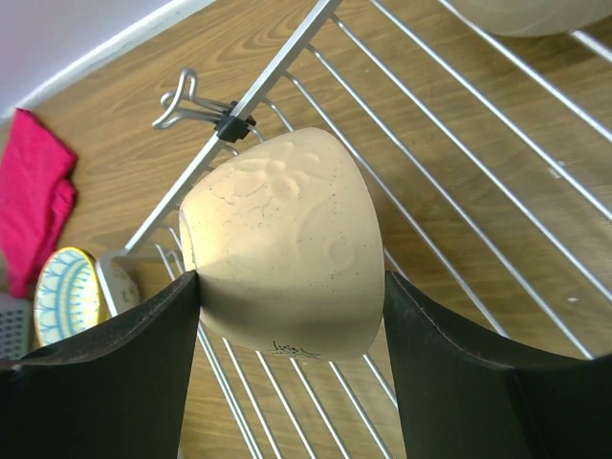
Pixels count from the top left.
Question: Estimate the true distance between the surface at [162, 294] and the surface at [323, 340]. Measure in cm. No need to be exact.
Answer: approximately 6 centimeters

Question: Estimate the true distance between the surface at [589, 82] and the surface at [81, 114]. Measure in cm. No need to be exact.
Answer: approximately 58 centimeters

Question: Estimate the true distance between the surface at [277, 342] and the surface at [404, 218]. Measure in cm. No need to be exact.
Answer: approximately 15 centimeters

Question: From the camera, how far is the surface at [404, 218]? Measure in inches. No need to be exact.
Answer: approximately 10 inches

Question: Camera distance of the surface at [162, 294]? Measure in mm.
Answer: approximately 121 millimeters

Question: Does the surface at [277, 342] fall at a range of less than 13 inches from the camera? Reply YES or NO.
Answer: YES

